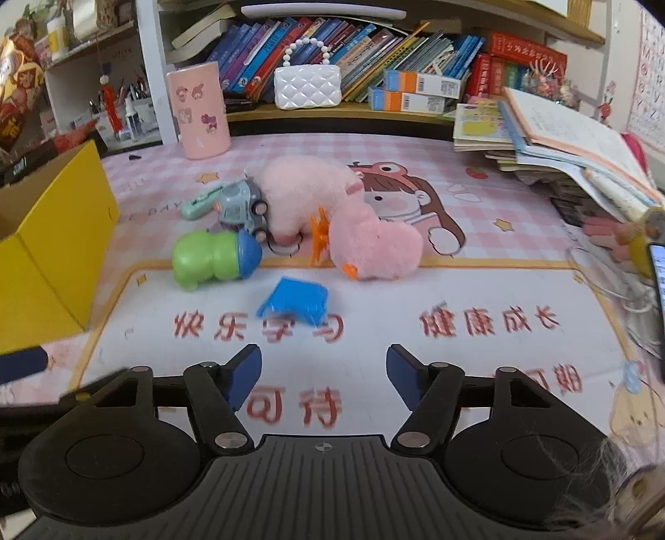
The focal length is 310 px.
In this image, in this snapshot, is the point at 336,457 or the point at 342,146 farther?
the point at 342,146

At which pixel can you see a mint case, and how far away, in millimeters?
[200, 204], 347 millimeters

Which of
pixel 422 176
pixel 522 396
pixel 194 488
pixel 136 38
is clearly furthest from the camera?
pixel 136 38

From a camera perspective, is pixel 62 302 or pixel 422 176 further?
pixel 422 176

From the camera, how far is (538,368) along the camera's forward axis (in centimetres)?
19.6

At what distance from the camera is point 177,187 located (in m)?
0.415

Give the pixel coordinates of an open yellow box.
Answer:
(46, 241)

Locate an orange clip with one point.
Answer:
(320,239)

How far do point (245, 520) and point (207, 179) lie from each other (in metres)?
0.459

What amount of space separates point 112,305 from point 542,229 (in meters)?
0.506

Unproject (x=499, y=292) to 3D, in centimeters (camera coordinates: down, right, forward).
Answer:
(1.5, 16.6, 25.5)

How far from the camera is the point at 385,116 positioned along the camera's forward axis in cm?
53.3

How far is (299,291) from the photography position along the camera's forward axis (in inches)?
9.08

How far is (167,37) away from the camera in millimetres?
443

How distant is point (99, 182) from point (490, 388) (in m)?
0.432

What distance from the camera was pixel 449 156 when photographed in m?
0.472

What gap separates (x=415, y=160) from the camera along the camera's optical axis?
45.3 cm

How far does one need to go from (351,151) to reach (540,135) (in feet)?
0.987

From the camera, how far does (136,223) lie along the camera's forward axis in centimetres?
35.5

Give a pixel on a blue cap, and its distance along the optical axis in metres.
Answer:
(249,255), 0.254 metres

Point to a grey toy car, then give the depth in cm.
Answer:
[243, 208], 26.6 cm

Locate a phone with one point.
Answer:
(661, 291)

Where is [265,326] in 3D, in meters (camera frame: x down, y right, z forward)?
(0.040, -0.043, 0.238)
